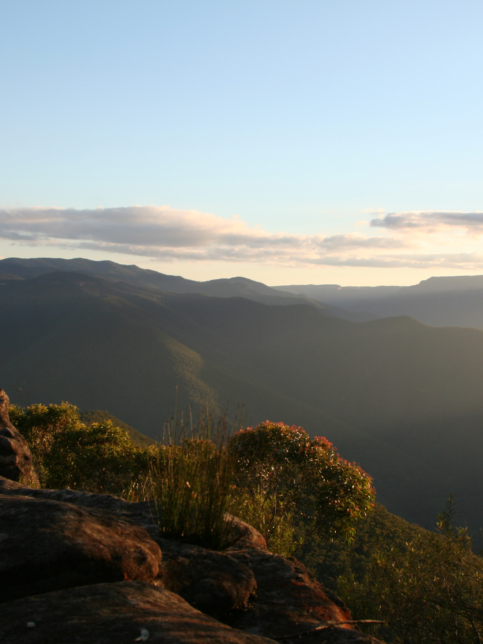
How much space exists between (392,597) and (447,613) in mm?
832

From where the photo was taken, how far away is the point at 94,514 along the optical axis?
3303mm

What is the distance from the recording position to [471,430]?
7962 cm

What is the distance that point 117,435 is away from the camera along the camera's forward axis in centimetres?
1252

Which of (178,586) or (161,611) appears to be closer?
(161,611)

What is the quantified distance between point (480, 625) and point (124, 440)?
976 cm

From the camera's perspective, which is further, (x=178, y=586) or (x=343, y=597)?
(x=343, y=597)

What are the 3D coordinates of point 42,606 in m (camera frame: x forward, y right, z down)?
(2.37, -1.07, 1.53)

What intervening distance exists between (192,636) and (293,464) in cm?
747

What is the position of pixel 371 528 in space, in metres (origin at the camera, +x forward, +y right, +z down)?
(32.78, 9.63, 15.38)

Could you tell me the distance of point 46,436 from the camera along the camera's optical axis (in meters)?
13.6

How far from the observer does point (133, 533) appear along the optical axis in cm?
321

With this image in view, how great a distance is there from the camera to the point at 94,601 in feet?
7.93

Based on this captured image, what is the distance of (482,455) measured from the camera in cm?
7419

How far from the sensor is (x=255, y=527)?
23.0 ft

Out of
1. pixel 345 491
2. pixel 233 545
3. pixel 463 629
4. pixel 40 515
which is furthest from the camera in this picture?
pixel 345 491

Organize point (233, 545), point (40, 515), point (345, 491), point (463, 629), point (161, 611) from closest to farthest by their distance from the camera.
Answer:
point (161, 611), point (40, 515), point (233, 545), point (463, 629), point (345, 491)

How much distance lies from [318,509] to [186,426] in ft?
19.4

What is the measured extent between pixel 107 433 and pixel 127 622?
423 inches

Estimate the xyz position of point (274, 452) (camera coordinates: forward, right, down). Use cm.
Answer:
(938, 70, 277)

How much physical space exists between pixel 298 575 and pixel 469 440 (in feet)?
284

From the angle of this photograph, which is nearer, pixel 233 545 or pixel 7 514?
pixel 7 514

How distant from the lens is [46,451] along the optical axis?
13.3 m
